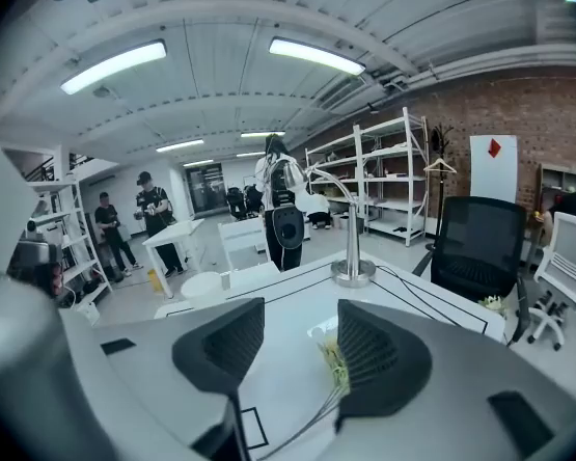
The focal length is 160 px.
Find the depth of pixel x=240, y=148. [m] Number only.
5.025
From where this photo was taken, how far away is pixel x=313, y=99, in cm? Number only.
248.9
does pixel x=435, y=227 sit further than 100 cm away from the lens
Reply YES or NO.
YES.
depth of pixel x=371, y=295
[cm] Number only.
38.5
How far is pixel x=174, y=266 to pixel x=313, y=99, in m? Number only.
3.937
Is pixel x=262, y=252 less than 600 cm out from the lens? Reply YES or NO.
YES.
